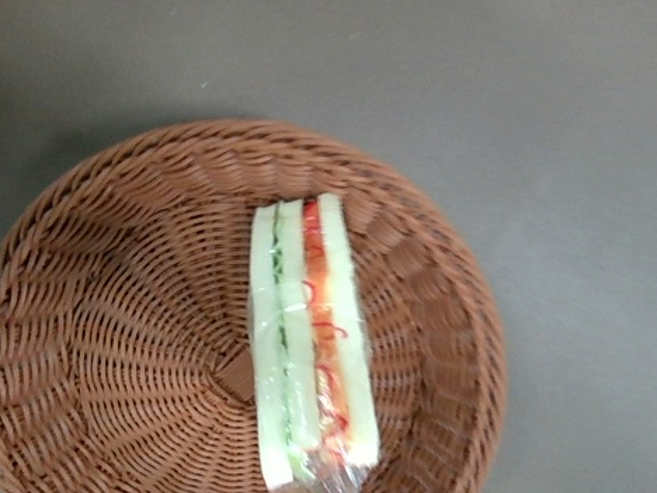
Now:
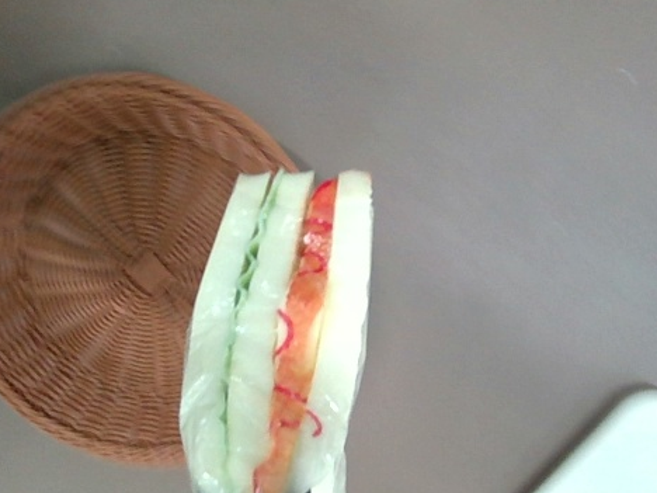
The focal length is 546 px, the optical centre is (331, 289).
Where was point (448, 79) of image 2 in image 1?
[628, 132]
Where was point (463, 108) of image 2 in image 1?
[644, 168]
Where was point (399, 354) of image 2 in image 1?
[548, 467]
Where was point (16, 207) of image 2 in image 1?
[68, 289]
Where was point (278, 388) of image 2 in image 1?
moved
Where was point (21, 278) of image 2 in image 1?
[69, 381]
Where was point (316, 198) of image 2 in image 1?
moved
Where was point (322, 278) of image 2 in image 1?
moved
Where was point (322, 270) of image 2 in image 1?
moved
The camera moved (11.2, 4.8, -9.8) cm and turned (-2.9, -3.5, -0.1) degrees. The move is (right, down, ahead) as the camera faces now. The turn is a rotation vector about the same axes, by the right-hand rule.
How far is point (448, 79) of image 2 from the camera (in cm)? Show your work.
Same point in image 1: (628, 132)
Lens distortion: small
With the camera's turn undone = (628, 132) rotated by (2.9, 3.5, 0.1) degrees = (678, 96)
Parallax in x = 678 - 448 = 230 px
Pixels from centre = 678 - 331 = 347 px
Depth = (focal length * move right - pixels from centre * move ahead) / parallax = (546 * 11.2 - 347 * (-9.8)) / 230 = (6115.2 - (-3400.6)) / 230 = 9515.8 / 230 = 41.4 cm
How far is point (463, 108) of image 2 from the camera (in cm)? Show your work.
Same point in image 1: (644, 168)
Lens distortion: small
With the camera's turn undone = (644, 168) rotated by (2.9, 3.5, 0.1) degrees = (695, 134)
Parallax in x = 695 - 463 = 232 px
Pixels from centre = 695 - 331 = 364 px
Depth = (focal length * move right - pixels from centre * move ahead) / parallax = (546 * 11.2 - 364 * (-9.8)) / 232 = (6115.2 - (-3567.2)) / 232 = 9682.4 / 232 = 41.7 cm
